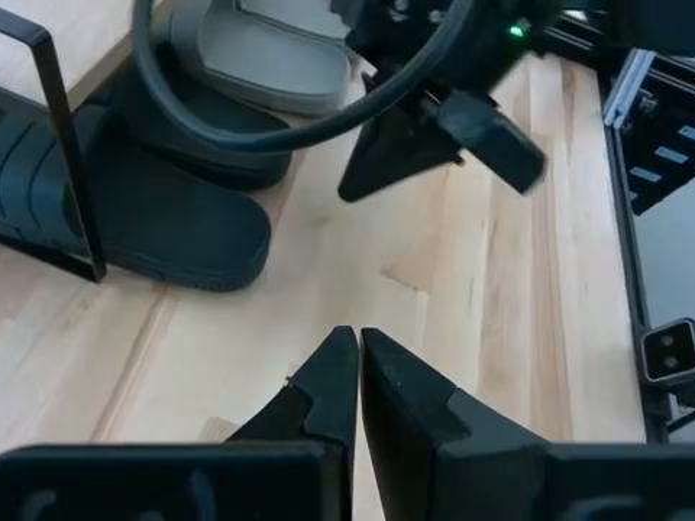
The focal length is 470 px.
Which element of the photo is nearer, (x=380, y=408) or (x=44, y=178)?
(x=380, y=408)

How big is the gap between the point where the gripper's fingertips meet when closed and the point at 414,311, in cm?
33.1

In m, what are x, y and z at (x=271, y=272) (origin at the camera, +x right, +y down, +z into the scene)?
(-0.066, 0.011, 0.401)

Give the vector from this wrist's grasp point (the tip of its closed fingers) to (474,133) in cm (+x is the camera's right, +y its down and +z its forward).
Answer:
(6.4, -8.7, 14.4)

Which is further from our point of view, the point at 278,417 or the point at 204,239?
the point at 204,239

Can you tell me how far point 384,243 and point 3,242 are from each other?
32.1cm

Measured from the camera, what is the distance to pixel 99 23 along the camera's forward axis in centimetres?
26.8

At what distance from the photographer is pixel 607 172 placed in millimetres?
659

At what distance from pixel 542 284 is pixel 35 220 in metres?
0.468

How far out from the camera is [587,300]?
0.516m

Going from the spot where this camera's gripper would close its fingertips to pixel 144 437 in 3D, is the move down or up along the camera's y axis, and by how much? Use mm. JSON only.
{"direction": "down", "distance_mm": 98}

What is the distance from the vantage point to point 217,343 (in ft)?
1.157

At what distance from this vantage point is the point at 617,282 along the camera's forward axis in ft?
1.793

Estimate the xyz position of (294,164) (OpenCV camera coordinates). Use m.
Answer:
(-0.054, -0.098, 0.476)

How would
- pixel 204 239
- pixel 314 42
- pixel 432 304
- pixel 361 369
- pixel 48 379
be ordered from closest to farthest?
pixel 361 369 < pixel 48 379 < pixel 204 239 < pixel 432 304 < pixel 314 42

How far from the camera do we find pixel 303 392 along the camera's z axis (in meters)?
0.071

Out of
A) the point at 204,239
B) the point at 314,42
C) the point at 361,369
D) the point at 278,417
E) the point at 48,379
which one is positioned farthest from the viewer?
the point at 314,42

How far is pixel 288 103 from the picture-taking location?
0.488 metres

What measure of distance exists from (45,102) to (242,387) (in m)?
0.224

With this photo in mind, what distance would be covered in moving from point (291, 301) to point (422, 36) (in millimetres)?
222

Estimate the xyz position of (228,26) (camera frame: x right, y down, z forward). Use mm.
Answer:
(-129, -251, 495)

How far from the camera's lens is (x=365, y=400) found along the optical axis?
92 millimetres

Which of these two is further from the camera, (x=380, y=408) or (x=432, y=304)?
(x=432, y=304)

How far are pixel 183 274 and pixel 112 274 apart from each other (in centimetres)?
5.8

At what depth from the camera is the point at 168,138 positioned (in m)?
0.383

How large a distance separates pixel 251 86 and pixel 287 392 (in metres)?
0.453

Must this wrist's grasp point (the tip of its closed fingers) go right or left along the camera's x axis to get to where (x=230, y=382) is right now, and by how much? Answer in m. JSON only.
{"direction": "left", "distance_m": 0.089}
